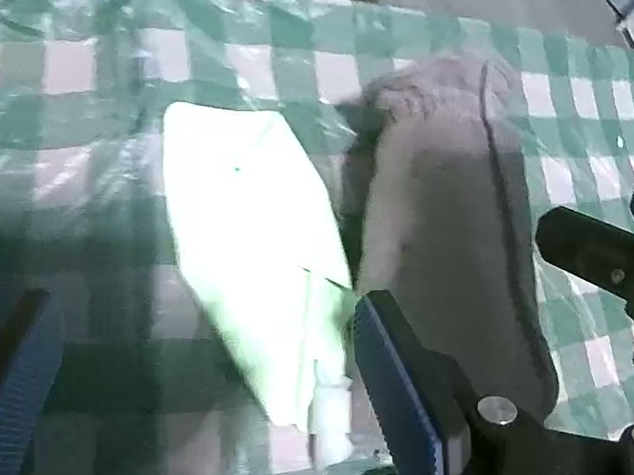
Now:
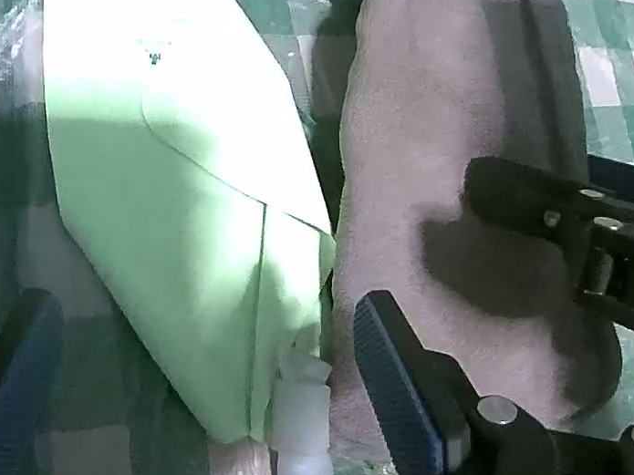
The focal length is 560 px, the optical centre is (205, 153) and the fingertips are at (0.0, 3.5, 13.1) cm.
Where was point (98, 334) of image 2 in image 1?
[201, 349]
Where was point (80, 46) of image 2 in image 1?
[189, 158]
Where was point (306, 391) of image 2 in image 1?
[335, 394]
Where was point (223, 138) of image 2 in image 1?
[281, 224]
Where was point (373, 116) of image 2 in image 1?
[385, 214]
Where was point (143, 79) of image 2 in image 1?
[230, 184]
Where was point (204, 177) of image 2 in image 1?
[268, 250]
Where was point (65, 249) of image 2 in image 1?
[182, 294]
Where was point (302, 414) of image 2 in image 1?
[332, 409]
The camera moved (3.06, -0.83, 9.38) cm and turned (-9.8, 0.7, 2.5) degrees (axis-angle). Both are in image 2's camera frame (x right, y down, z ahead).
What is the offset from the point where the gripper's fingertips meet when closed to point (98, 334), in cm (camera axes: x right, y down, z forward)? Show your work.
Match in image 1: (201, 349)
Lens distortion: small
Without the rotation = (201, 349) rotated by (9.8, -0.7, -2.5) degrees = (201, 247)
Shift in x = 201 − 98 = 103 px
Pixels from centre = 201 − 205 = -4 px
Depth = (focal length × move right − pixels from centre × move ahead) / shift = (560 × 3.06 − (-4) × 9.38) / 103 = (1713.6 − (-37.52)) / 103 = 1751.12 / 103 = 17.0 cm
Right of the camera ≈ -3.4 cm
Down from the camera ≈ 5.8 cm
From the fingertips = (right, down, depth) − fingertips = (-3.4, 5.8, 17.0) − (0.0, 3.5, 13.1) = (-3.4, 2.3, 3.9) cm
Between the fingers? no
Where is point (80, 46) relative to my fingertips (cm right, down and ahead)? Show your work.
Match in image 1: (189, 158)
Lens distortion: small
Without the rotation = (189, 158) rotated by (9.8, -0.7, -2.5) degrees = (180, 62)
Shift in x = 180 − 80 = 100 px
Pixels from centre = 180 − 205 = -25 px
Depth = (focal length × move right − pixels from centre × move ahead) / shift = (560 × 3.06 − (-25) × 9.38) / 100 = (1713.6 − (-234.5)) / 100 = 1948.1 / 100 = 19.5 cm
Right of the camera = (x − centre x) × depth / focal length = (80 − 205) × 19.5 / 560 = -4.4 cm
Down from the camera = (y − centre y) × depth / focal length = (46 − 153) × 19.5 / 560 = -3.7 cm
From the fingertips = (right, down, depth) − fingertips = (-4.4, -3.7, 19.5) − (0.0, 3.5, 13.1) = (-4.4, -7.2, 6.4) cm
Between the fingers? no
